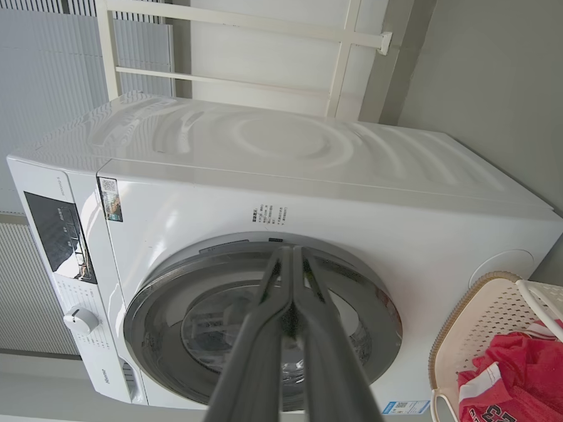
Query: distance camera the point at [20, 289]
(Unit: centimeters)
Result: 187.3
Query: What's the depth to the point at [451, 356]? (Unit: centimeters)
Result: 56.5
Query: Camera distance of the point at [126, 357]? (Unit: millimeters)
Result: 601
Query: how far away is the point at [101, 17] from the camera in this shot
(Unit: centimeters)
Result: 111.0
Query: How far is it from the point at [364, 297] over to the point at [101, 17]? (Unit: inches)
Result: 50.9
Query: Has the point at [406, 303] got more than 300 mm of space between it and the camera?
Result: yes
